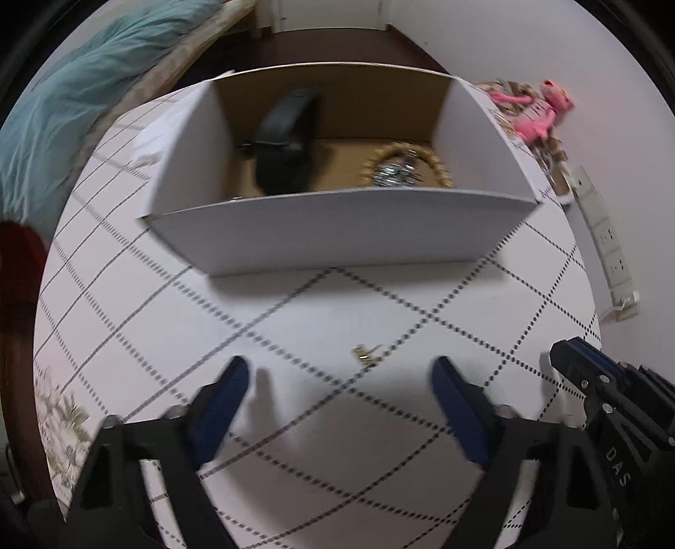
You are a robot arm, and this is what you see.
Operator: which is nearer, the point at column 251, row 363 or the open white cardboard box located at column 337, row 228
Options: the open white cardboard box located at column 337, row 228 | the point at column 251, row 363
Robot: the open white cardboard box located at column 337, row 228
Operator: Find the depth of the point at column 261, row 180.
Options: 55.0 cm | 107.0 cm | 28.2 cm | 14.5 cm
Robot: 14.5 cm
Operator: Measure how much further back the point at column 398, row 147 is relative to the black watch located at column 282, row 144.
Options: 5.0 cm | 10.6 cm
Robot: 5.0 cm
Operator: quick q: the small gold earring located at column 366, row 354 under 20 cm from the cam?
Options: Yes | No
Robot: Yes
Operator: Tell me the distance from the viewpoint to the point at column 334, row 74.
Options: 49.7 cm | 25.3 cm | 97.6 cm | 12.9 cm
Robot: 12.9 cm
